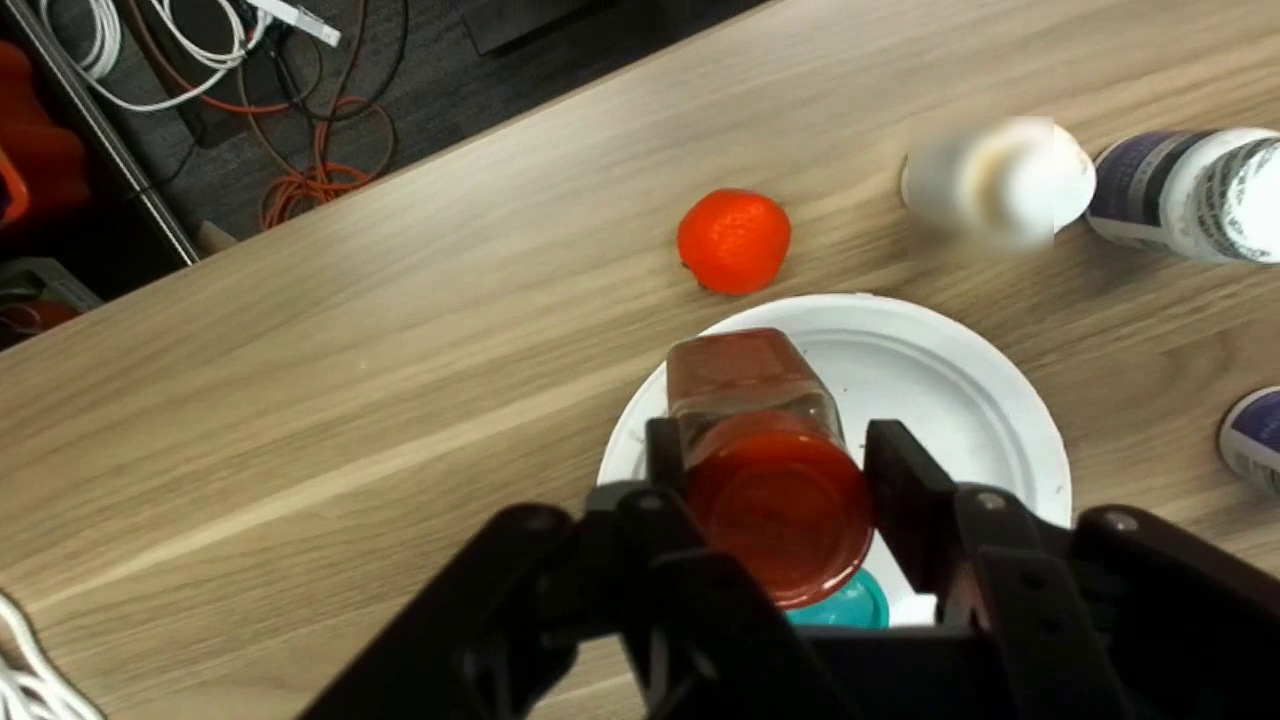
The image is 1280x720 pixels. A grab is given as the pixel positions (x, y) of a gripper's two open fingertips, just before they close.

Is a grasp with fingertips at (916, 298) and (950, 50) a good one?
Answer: No

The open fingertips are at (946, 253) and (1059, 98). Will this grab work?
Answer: Yes

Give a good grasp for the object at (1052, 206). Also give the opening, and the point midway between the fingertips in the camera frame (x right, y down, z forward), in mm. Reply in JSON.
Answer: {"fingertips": [[978, 268], [1020, 89]], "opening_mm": 60, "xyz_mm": [123, -63, 253]}

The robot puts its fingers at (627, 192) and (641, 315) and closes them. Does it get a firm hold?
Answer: No

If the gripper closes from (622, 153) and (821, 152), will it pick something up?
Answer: No

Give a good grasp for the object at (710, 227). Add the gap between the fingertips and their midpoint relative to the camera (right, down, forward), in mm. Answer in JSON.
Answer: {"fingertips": [[663, 274], [803, 199]], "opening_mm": 67, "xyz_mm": [38, -54, 315]}

